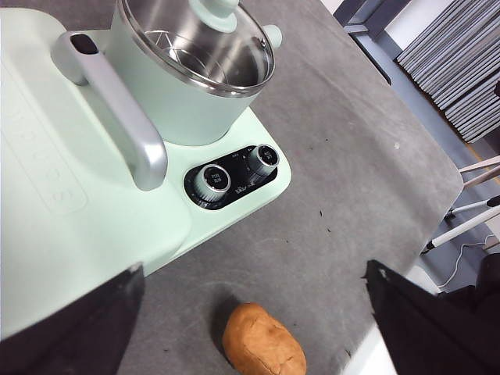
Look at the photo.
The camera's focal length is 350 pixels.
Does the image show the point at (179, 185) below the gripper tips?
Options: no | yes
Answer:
no
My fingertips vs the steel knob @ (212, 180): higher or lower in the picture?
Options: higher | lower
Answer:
lower
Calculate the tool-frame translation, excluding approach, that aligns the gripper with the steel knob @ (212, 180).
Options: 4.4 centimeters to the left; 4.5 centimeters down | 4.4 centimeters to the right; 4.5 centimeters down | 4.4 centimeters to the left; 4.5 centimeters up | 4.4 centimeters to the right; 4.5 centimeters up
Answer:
4.4 centimeters to the left; 4.5 centimeters down
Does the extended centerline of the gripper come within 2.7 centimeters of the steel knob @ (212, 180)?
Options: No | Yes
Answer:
No
